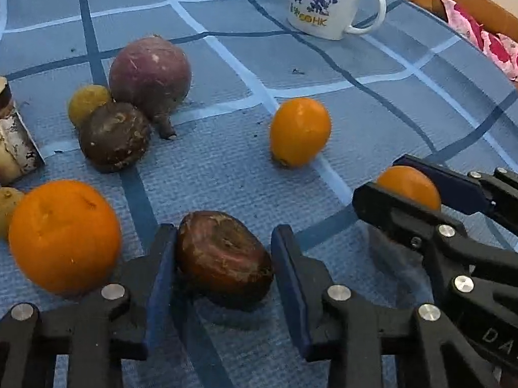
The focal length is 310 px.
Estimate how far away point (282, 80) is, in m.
0.236
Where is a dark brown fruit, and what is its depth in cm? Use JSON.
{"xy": [114, 136], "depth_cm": 14.7}
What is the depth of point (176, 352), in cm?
10.0
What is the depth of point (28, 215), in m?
0.096
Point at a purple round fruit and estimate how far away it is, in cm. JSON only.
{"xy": [149, 75], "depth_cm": 15.8}
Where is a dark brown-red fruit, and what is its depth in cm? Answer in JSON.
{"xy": [223, 260], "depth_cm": 10.1}
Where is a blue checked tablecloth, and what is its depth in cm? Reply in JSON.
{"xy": [219, 34], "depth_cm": 28.4}
